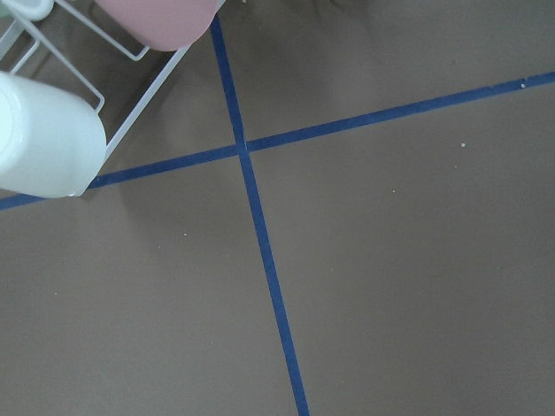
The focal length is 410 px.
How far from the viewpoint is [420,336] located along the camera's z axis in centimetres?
37.9

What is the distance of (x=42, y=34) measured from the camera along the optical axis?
0.370m

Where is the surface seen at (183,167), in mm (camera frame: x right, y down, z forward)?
(-85, -37, 375)

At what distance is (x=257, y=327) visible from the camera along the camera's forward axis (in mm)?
376

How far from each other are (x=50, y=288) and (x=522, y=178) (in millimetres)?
446

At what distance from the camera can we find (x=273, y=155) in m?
0.377

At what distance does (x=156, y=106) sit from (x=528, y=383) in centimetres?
42.8

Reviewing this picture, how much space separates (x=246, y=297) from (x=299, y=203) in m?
0.099

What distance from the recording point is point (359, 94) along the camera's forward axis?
1.242 ft

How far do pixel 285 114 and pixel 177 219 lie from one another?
0.138 metres

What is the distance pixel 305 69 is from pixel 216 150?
0.111 metres

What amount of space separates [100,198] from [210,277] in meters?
0.122

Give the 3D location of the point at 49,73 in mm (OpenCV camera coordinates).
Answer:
(-206, -121, 371)

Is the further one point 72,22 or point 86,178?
point 72,22

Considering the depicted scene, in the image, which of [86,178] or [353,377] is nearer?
[86,178]

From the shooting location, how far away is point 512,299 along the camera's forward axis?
38.1 cm

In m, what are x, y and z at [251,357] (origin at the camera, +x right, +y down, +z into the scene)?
(-0.023, 0.136, 0.376)

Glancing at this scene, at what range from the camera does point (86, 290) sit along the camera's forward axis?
1.224 feet

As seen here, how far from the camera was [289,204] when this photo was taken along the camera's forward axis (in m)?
0.377

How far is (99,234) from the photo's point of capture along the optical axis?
0.374m
